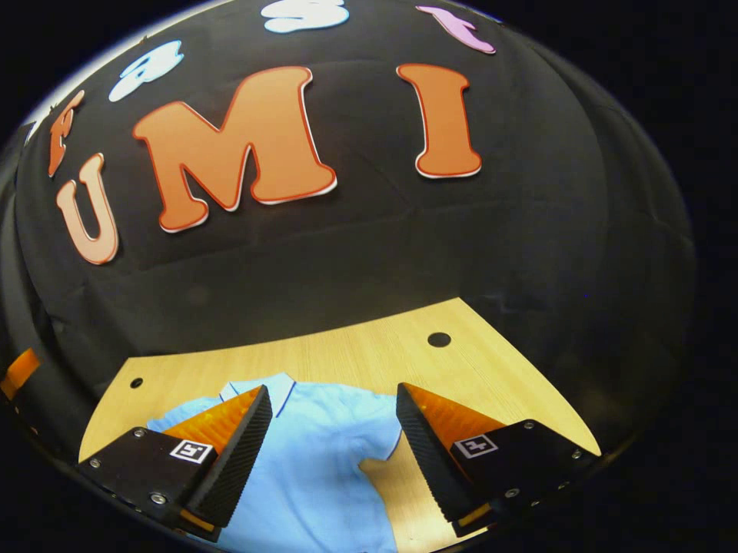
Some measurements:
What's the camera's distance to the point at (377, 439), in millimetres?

Depth: 295 millimetres.

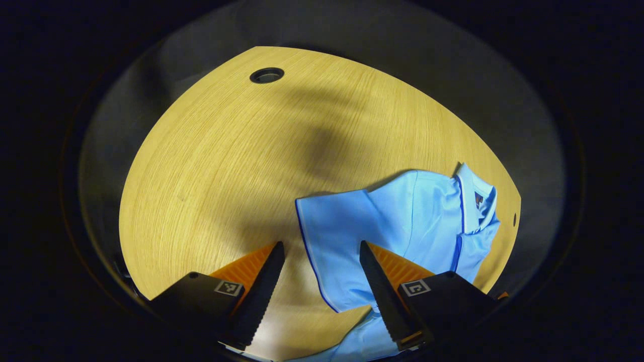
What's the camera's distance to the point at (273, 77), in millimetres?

Depth: 190 millimetres.

